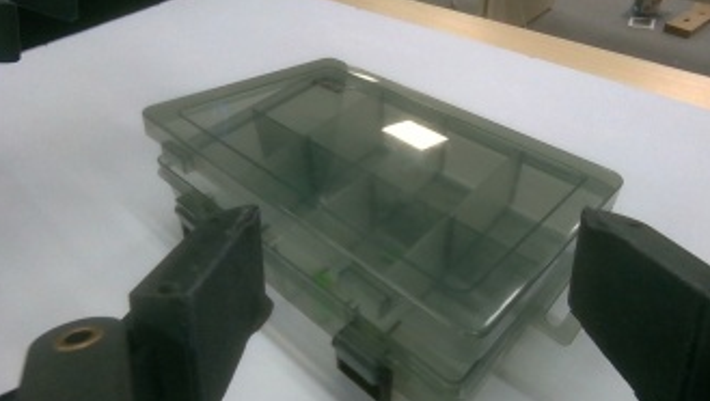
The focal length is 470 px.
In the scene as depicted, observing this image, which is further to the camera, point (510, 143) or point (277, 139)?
point (277, 139)

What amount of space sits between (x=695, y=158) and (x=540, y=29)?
1.90 meters

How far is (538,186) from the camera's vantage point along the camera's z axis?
0.784ft

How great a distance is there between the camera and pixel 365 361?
174mm

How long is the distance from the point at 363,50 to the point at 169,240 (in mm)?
251

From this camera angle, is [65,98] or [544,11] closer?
[65,98]

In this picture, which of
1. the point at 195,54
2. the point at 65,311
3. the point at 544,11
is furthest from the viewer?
the point at 544,11

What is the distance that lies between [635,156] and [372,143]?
171 millimetres

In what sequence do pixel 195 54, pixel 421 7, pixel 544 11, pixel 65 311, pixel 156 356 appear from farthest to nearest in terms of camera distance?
pixel 544 11 > pixel 421 7 > pixel 195 54 > pixel 65 311 > pixel 156 356

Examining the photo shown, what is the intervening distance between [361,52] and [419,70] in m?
0.06

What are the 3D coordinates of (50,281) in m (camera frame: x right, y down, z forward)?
(-0.159, 0.042, 0.249)

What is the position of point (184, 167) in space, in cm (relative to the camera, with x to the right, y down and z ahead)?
(-8.8, -1.7, 24.5)

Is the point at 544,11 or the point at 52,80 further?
the point at 544,11

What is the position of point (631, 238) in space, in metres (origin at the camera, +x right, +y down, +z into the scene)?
(0.048, 0.007, 0.079)

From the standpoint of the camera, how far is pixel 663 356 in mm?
69

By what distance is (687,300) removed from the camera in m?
0.07

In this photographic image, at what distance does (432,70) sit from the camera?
391 mm

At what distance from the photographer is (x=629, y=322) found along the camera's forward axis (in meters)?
0.08

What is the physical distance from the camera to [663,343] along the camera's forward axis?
69 mm

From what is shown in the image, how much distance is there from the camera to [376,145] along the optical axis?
0.31 m

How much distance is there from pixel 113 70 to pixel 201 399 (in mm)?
426

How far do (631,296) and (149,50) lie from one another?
46.7 cm

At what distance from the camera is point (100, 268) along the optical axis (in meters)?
0.25
